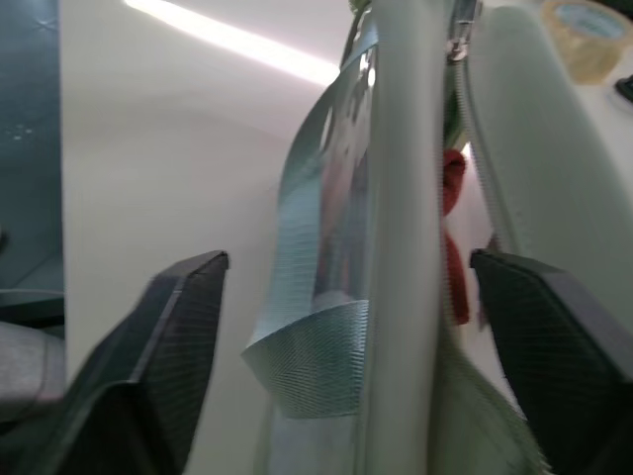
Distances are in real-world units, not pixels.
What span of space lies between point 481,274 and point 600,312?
33 millimetres

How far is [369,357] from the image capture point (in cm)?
8.5

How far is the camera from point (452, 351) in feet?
0.276

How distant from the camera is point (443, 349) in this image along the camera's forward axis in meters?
0.083

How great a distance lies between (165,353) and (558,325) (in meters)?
0.066

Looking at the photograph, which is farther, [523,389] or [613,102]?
[613,102]

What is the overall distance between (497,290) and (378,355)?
0.031m

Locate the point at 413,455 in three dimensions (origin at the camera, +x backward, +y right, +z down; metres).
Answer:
(-0.079, 0.021, 0.044)

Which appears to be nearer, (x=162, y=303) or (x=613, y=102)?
(x=162, y=303)

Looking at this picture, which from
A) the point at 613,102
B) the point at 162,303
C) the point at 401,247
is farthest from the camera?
the point at 613,102

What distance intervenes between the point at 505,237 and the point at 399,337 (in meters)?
0.042

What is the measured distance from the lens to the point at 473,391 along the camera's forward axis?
0.259ft

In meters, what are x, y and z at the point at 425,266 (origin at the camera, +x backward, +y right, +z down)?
(-0.090, 0.026, 0.007)

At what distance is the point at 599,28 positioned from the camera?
43.3cm

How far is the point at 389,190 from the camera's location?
9.5 cm

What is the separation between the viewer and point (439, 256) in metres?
0.092

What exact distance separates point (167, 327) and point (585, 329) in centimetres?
6.7

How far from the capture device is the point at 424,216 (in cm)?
9.2

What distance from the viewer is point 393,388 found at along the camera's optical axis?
0.081m

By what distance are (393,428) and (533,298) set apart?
0.124ft

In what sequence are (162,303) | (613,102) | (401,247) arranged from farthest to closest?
1. (613,102)
2. (401,247)
3. (162,303)

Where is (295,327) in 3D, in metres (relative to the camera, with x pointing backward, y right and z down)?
(-0.123, -0.005, 0.028)
